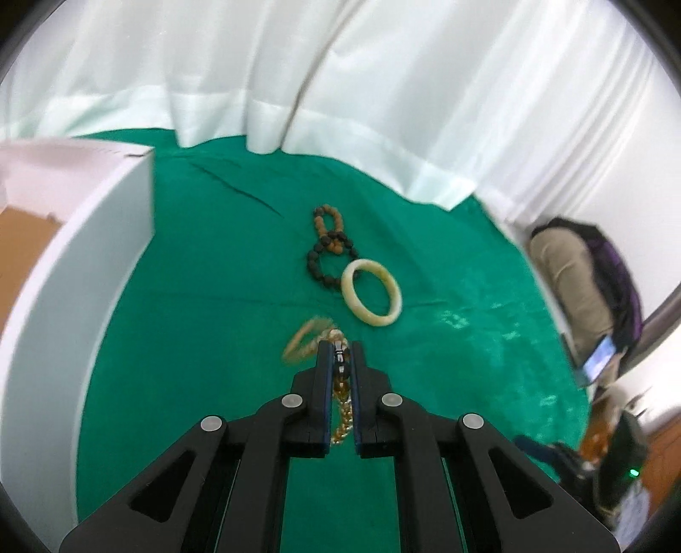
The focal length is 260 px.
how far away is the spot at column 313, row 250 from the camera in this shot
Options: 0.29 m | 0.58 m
0.29 m
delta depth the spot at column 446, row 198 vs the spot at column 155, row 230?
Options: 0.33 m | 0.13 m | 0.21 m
0.33 m
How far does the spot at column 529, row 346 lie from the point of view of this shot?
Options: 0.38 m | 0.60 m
0.38 m
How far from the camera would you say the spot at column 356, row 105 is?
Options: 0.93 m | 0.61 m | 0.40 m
0.40 m
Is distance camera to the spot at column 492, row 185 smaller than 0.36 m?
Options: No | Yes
No
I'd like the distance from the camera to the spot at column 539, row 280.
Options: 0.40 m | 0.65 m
0.65 m
